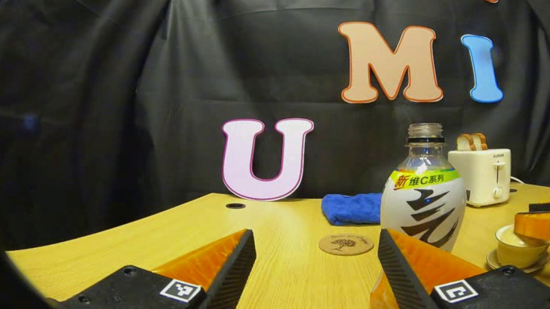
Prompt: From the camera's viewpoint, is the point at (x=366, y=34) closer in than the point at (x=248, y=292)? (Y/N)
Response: N.

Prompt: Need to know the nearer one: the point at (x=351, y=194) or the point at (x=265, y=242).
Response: The point at (x=265, y=242).

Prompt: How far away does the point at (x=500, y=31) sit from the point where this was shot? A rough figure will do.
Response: 51 cm.

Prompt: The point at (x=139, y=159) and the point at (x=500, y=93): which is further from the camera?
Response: The point at (x=139, y=159).

